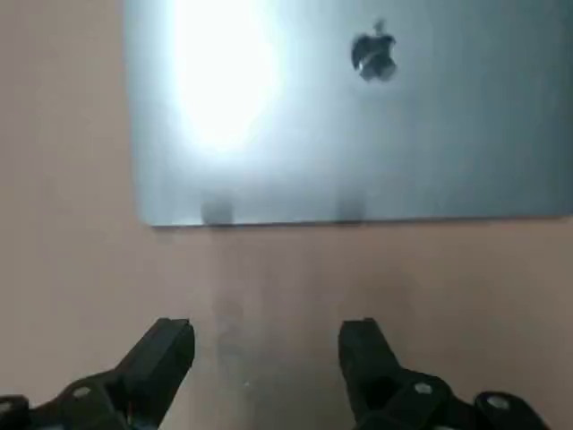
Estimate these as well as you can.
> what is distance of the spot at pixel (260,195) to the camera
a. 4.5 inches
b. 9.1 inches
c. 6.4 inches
b
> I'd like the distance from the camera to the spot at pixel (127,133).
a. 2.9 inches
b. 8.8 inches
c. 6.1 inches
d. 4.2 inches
b
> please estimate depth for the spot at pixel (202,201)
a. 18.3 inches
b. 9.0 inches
b
